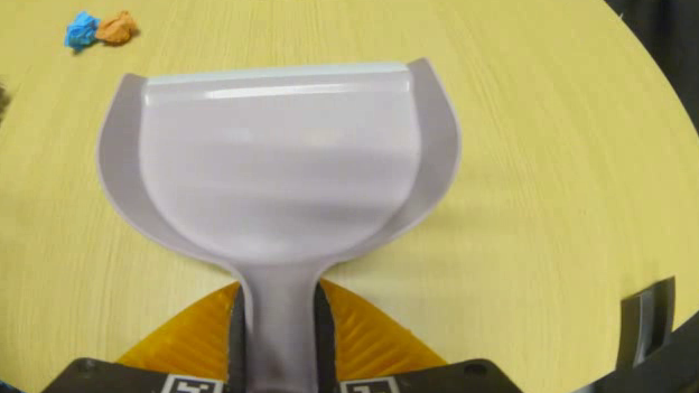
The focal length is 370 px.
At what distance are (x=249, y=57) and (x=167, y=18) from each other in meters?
0.104

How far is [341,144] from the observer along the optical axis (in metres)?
0.200

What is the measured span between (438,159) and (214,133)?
0.123 meters

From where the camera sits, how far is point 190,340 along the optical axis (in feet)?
0.329

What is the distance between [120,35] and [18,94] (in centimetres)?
11.4

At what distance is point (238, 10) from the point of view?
269 millimetres

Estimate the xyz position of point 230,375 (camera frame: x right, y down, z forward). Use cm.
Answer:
(-2.9, 5.7, 8.6)

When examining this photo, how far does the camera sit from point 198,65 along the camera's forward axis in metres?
0.238

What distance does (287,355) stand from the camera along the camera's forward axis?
0.118m

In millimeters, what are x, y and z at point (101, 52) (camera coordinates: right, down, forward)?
(-205, -136, 236)

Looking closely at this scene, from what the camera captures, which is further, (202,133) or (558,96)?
(558,96)

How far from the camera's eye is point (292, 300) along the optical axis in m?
0.138

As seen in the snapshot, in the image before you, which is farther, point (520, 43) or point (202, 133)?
point (520, 43)

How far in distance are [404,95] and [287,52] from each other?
0.103 metres

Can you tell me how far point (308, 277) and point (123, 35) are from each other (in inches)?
10.45

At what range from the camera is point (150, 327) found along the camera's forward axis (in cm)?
16.4

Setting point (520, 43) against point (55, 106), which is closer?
point (55, 106)

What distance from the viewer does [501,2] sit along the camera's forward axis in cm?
31.3

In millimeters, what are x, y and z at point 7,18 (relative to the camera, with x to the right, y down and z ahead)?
(-405, -237, 247)

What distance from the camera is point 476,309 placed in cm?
19.0

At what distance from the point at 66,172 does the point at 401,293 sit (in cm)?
22.5
